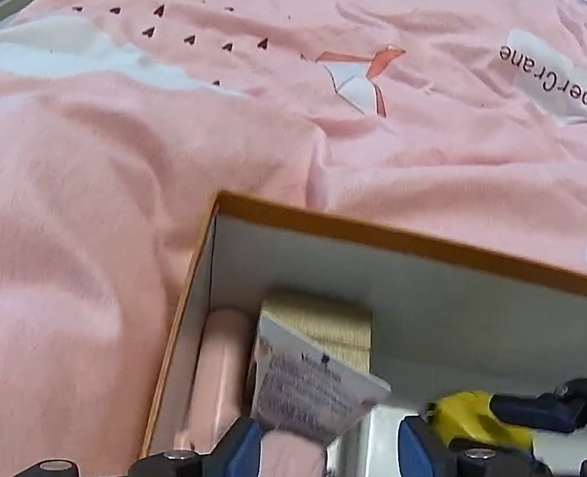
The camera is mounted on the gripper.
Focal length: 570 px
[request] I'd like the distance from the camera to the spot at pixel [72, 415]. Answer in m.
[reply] About 0.196 m.
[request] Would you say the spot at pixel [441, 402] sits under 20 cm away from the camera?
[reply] Nope
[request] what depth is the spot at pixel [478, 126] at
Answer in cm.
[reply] Around 52.2 cm.
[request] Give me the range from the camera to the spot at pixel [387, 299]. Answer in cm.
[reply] I'd estimate 30.3 cm.
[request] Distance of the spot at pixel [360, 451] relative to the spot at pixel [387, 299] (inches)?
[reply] roughly 3.3 in
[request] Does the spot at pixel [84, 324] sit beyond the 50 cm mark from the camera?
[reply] Nope
